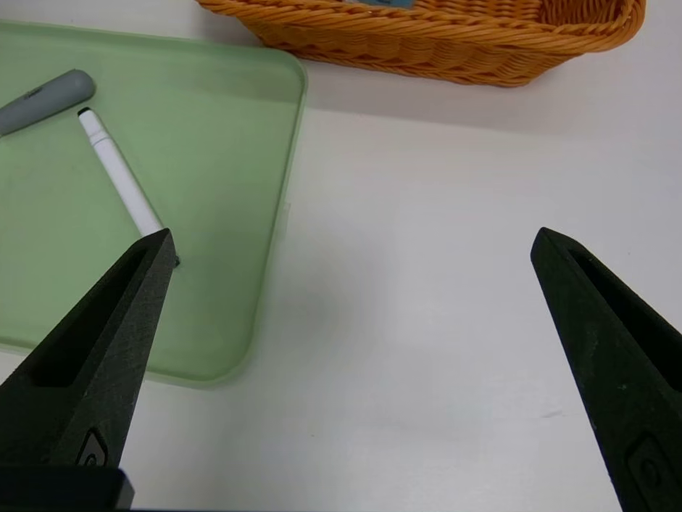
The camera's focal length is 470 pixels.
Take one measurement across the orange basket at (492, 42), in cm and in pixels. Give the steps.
Physical size ≈ 25.0 cm
Edges: (264, 43), (623, 43)
Apparent size = 623 − 264 = 359 px
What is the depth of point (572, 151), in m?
0.36
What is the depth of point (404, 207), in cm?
35.0
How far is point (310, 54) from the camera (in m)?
0.38
